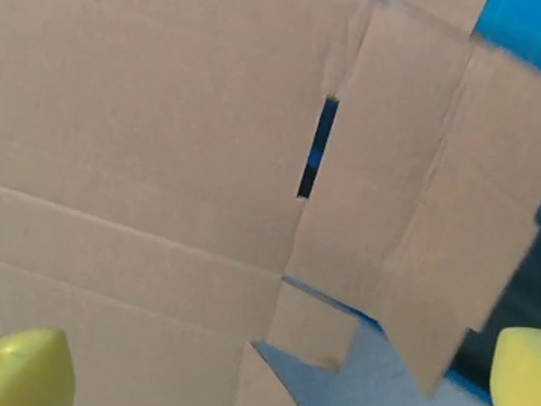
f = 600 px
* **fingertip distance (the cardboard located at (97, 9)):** 8.8 inches
